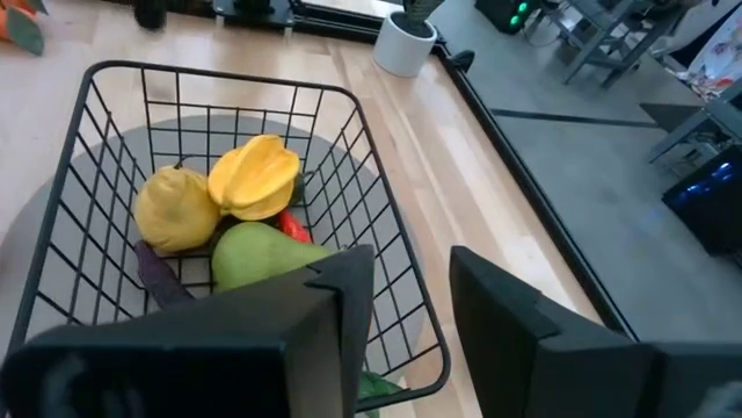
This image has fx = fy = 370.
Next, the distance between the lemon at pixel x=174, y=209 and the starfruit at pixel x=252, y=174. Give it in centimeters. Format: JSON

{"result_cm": 6.9}

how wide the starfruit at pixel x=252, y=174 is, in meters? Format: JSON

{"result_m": 0.086}

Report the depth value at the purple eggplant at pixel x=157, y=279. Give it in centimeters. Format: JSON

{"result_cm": 29.3}

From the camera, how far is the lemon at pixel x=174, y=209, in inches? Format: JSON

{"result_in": 11.6}

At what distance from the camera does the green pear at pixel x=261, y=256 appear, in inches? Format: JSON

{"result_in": 11.0}

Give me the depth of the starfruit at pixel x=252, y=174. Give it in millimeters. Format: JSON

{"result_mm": 329}

